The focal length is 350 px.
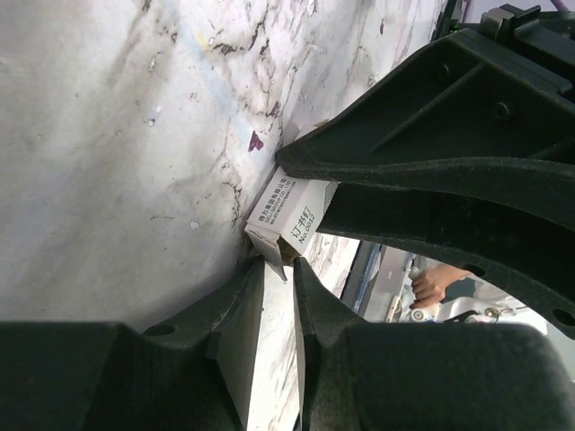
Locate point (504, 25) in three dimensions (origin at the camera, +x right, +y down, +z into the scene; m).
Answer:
(0.074, -0.067, 0.121)

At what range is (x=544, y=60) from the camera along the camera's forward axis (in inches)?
4.57

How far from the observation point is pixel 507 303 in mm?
877

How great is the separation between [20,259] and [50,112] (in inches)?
1.12

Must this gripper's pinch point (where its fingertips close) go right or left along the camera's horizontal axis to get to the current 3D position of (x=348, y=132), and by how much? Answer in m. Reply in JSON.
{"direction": "right", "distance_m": 0.029}

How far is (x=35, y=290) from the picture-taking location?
7.0 centimetres

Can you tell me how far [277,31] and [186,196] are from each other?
67mm

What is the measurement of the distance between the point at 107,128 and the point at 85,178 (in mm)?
12

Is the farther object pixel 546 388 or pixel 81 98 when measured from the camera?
pixel 81 98

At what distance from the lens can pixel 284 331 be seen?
207 millimetres

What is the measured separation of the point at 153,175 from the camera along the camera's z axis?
0.295 feet

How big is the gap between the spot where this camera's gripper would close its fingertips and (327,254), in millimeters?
100

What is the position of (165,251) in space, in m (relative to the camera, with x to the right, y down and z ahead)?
(-0.036, 0.009, 0.101)

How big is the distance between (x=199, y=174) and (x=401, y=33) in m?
0.238

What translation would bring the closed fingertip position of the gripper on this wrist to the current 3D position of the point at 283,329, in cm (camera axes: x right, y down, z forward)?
(0.3, 4.5, 5.5)

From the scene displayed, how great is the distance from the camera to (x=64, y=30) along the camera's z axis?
0.063 m

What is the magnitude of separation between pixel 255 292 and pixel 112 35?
95 mm

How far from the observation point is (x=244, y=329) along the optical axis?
11.5cm

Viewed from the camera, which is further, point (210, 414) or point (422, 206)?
point (422, 206)

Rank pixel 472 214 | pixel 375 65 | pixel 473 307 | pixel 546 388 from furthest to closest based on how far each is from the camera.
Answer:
pixel 473 307, pixel 375 65, pixel 472 214, pixel 546 388

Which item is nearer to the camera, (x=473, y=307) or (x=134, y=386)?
(x=134, y=386)

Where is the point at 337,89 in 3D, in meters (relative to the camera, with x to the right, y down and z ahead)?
(0.025, -0.068, 0.184)

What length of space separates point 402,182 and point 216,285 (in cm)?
7.6

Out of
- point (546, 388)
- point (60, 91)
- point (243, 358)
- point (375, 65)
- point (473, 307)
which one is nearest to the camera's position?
point (546, 388)

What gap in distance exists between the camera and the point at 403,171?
0.116m

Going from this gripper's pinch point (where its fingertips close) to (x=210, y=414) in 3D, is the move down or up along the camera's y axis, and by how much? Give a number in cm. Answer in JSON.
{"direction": "down", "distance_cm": 2.1}

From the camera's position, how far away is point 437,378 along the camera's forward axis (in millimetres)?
31
